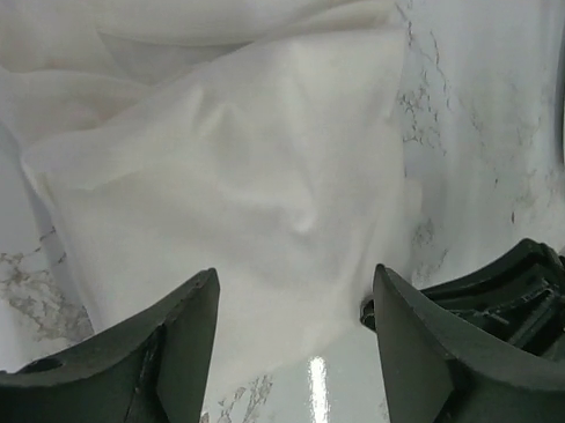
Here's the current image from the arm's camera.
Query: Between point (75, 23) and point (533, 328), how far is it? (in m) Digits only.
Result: 0.286
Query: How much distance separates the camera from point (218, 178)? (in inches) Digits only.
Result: 9.7
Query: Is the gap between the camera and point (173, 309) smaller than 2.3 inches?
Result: no
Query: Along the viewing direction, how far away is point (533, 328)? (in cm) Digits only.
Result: 25.1
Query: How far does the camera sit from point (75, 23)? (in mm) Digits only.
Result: 211
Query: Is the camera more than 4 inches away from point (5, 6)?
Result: yes
